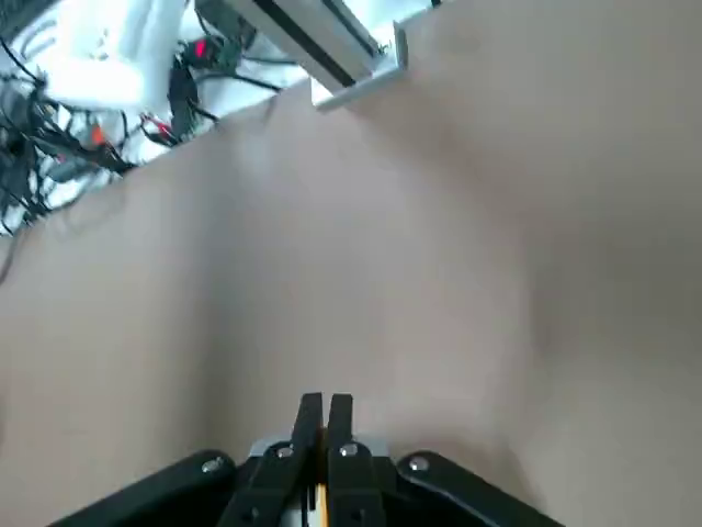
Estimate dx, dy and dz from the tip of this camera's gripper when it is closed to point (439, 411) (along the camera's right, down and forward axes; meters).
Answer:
(0.060, 0.032, 0.095)

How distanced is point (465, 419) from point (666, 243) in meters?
0.137

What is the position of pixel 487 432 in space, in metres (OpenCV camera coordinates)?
(0.075, 0.092, 0.233)

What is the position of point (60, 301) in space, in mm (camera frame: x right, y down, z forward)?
(-374, 46, 540)

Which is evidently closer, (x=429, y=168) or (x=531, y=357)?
(x=531, y=357)

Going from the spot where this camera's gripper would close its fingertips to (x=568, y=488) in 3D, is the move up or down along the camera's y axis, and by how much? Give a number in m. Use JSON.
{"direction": "down", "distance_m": 0.055}

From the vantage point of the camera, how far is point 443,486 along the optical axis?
94 mm

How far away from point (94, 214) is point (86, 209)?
28mm

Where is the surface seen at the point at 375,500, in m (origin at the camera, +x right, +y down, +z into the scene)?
(0.005, 0.046, 0.082)

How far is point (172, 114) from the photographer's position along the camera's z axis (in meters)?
0.461

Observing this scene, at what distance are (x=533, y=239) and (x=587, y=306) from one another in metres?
0.046

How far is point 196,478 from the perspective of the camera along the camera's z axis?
9.7 cm

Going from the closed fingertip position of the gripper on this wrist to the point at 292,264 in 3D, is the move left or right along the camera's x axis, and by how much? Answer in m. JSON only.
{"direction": "left", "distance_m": 0.039}

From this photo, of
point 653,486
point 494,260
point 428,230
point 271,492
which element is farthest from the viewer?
point 428,230

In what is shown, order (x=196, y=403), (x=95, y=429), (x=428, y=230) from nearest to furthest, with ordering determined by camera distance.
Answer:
(x=428, y=230), (x=196, y=403), (x=95, y=429)

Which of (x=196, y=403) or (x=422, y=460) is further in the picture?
(x=196, y=403)

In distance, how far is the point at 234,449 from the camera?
33.3 cm

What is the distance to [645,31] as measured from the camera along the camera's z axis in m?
0.227

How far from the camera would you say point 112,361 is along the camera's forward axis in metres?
0.450

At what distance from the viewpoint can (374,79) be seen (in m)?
0.313

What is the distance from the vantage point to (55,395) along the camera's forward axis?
0.503 m

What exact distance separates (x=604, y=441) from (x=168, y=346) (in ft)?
1.171

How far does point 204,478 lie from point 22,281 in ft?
2.253

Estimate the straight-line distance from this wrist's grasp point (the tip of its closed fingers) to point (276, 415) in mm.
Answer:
177

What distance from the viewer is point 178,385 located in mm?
384

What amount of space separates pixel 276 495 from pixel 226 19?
0.468 meters

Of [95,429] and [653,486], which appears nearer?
[653,486]
